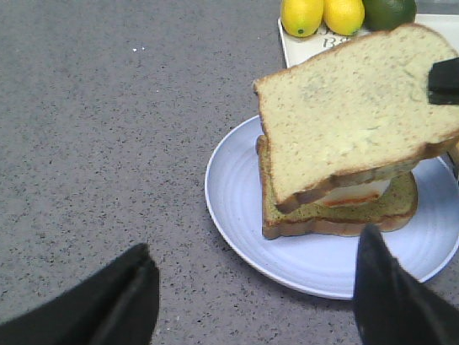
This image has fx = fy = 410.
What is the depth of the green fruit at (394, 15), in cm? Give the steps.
Real size ~ 6.6 cm
Edges: (365, 15), (414, 15)
Apparent size = 414 - 365 = 49 px
Distance from the camera = focal length * real size / apparent size = 410 * 6.6 / 49 = 55.2 cm
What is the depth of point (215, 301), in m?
0.315
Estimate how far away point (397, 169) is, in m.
0.271
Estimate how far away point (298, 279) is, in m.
0.323
